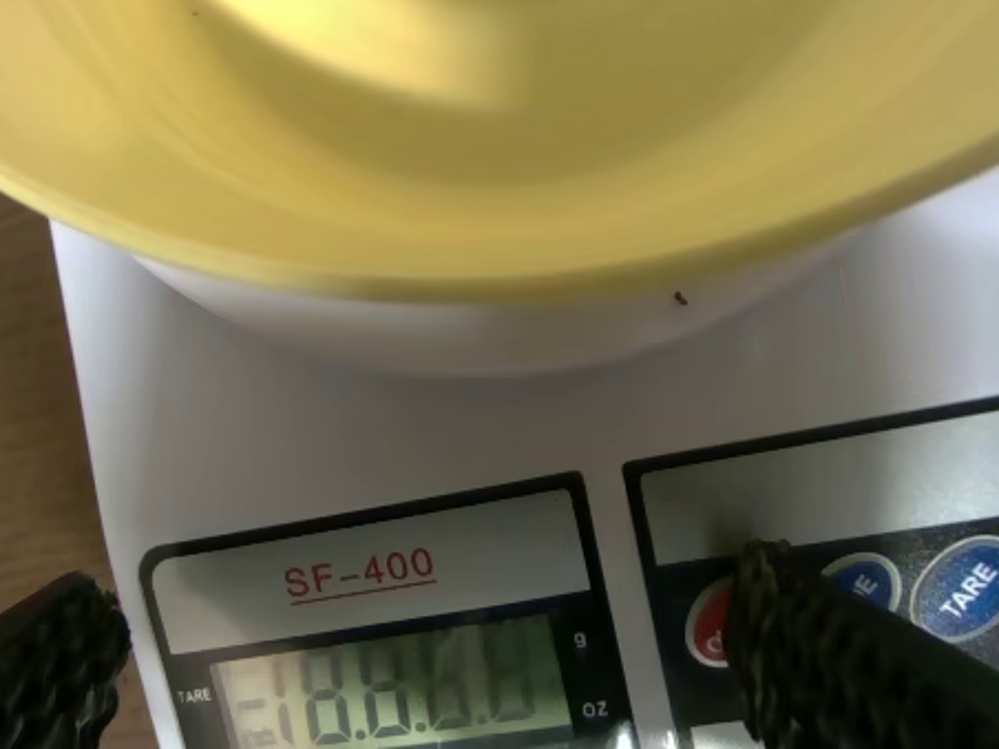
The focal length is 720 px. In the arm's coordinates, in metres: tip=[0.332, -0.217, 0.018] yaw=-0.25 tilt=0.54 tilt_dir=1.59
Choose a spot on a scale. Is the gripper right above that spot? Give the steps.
Scale: at (348, 451)
Spot straight below the gripper: (421, 595)
Offset right in the picture ≈ -0.010 m
Offset up in the picture ≈ 0.020 m
Picture right, in the arm's axes = (cos(yaw), sin(yaw)) = (cos(-0.25), sin(-0.25)) = (0.969, -0.247)
Picture up, in the arm's axes = (-sin(yaw), cos(yaw)) = (0.247, 0.969)
Move = offset right * picture right + offset up * picture up = -0.010 * (0.969, -0.247) + 0.020 * (0.247, 0.969) = (-0.005, 0.022) m
Target = tip + move = (0.332, -0.217) + (-0.005, 0.022) = (0.327, -0.195) m
Distance to move = sqrt((-0.005)^2 + 0.022^2) = 0.023 m
Lined up (within 0.02 m)? 0.023 >= 0.02, so no
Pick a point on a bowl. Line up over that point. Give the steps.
Bowl: at (367, 107)
Spot straight below the gripper: (421, 595)
Offset right in the picture ≈ -0.005 m
Offset up in the picture ≈ 0.063 m
Picture right, in the arm's axes = (cos(yaw), sin(yaw)) = (cos(-0.25), sin(-0.25)) = (0.969, -0.247)
Picture up, in the arm's axes = (-sin(yaw), cos(yaw)) = (0.247, 0.969)
Move = offset right * picture right + offset up * picture up = -0.005 * (0.969, -0.247) + 0.063 * (0.247, 0.969) = (0.011, 0.062) m
Target = tip + move = (0.332, -0.217) + (0.011, 0.062) = (0.343, -0.155) m
Distance to move = sqrt(0.011^2 + 0.062^2) = 0.063 m
Lined up before moving (within 0.02 m)? 0.063 >= 0.02, so no
